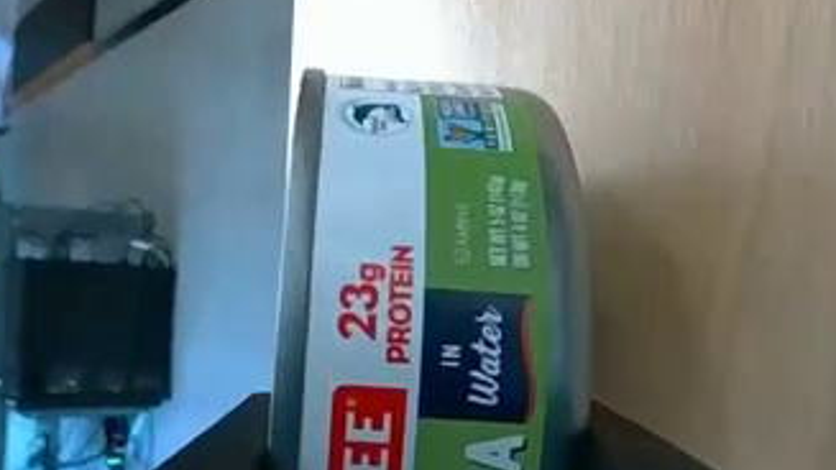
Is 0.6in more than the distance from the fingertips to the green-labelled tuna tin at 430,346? No.
